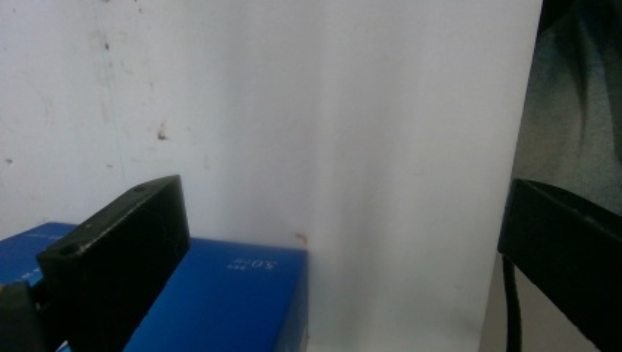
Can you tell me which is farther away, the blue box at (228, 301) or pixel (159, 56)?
Pixel (159, 56)

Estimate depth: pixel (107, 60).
24.1 centimeters

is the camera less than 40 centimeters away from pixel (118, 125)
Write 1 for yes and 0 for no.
1

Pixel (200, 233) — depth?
26.9 centimeters

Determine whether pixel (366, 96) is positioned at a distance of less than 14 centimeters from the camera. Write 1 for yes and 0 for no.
0

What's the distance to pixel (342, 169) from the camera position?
23.4 centimeters

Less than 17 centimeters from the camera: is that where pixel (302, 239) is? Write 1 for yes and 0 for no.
0

